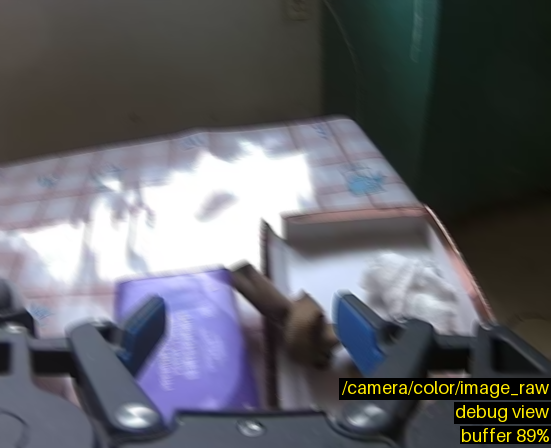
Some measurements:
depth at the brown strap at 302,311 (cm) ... 31
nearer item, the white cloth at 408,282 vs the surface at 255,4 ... white cloth at 408,282
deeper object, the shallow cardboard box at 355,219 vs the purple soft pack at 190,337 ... shallow cardboard box
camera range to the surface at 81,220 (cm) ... 47
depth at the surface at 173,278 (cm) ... 30
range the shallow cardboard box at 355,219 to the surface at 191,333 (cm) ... 23
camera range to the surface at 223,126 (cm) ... 126
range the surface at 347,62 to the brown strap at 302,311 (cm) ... 90
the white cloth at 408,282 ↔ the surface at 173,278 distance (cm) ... 20
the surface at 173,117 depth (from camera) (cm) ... 119
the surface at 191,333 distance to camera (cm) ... 26
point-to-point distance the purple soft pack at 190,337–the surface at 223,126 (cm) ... 108
